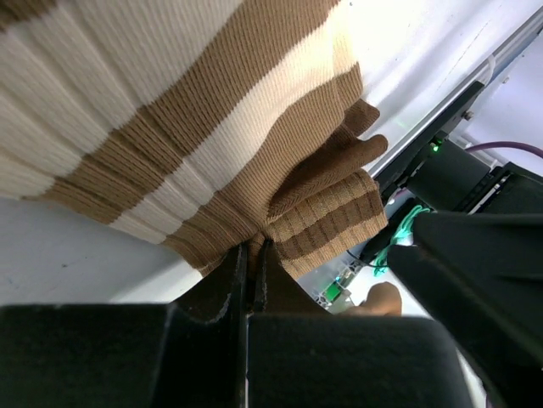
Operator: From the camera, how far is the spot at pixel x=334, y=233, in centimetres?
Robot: 14.9 cm
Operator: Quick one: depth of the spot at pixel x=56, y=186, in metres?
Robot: 0.065 m
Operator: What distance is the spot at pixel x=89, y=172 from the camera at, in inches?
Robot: 2.7 in
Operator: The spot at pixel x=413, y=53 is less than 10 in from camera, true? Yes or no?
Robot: yes
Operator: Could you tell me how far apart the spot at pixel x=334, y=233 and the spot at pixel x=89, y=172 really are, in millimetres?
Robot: 106 mm
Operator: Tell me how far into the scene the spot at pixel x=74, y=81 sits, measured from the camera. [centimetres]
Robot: 5.4 cm
